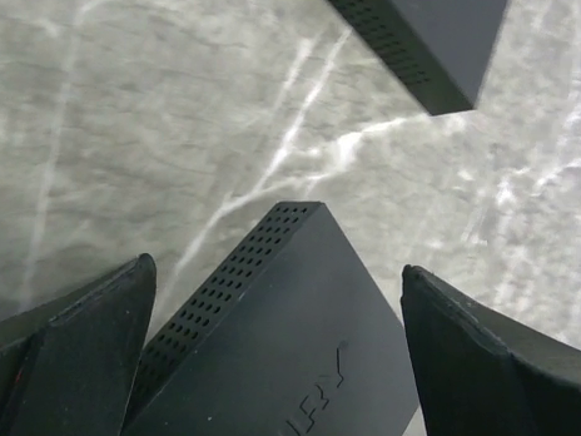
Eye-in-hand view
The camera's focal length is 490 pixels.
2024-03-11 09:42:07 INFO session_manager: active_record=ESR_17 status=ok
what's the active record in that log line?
the active record is ESR_17.
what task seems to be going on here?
it looks like the gripper is lining up to grab a dark box, or has just let it go.
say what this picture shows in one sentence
two dark boxes with rows of small holes along their sides sit on a grey marbled surface, with black gripper fingers at the bottom edges.
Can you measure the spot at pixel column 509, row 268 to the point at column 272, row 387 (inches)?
8 inches.
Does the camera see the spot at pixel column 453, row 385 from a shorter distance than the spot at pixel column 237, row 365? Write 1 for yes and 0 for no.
1
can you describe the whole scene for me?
a dark, boxy object with a perforated side and some markings on top sits between two black gripper fingers. another similar dark box is partly in view at the top right. both are on a grey surface with pale, marble-like veins.
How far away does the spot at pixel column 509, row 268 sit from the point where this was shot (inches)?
12 inches.
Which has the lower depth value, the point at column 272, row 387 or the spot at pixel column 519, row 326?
The spot at pixel column 519, row 326.
